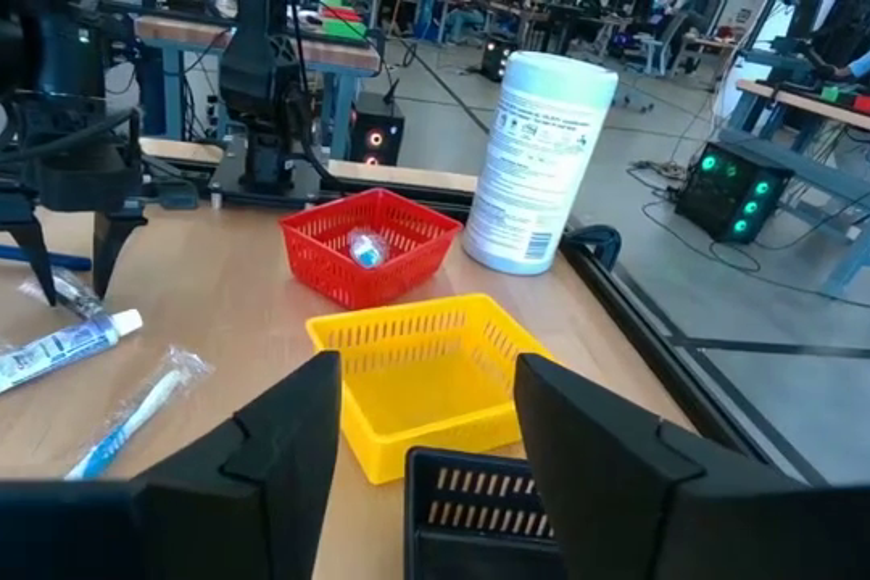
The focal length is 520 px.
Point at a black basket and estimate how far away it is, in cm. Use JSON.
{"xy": [477, 529], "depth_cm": 29.4}
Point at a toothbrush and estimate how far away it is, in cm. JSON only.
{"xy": [105, 450], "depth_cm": 30.4}
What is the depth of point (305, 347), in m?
0.419
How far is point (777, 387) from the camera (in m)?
1.997
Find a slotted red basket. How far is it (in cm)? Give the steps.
Pixel: (324, 226)
Opposite edges: (294, 274), (453, 221)
Size in pixels = √((453 − 294)² + (274 − 221)²) = 168 px
True size ≈ 16.9 cm
Distance from the camera = focal length × true size / size in pixels = 520 × 16.9 / 168 = 52.3 cm
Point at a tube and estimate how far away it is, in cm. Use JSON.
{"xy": [91, 337], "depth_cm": 36.4}
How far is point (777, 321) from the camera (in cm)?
244.7
